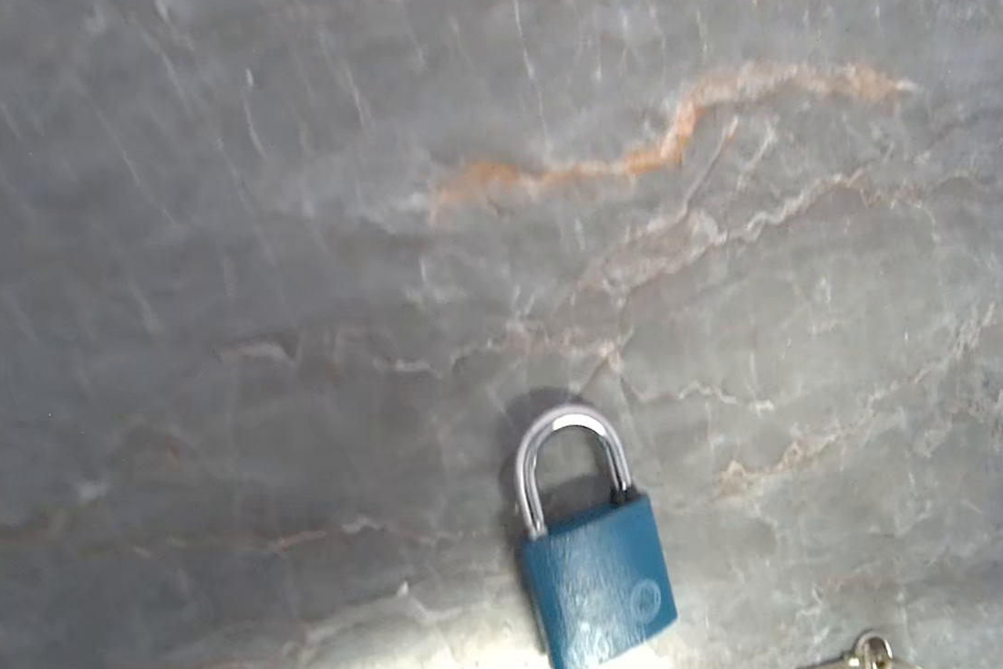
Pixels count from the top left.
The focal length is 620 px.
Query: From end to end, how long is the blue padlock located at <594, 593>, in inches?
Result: 2.5
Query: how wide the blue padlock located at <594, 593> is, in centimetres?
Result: 3.8
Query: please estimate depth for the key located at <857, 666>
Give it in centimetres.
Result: 21.3
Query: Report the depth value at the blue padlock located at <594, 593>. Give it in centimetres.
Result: 15.8
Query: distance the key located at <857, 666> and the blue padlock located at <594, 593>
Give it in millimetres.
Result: 114
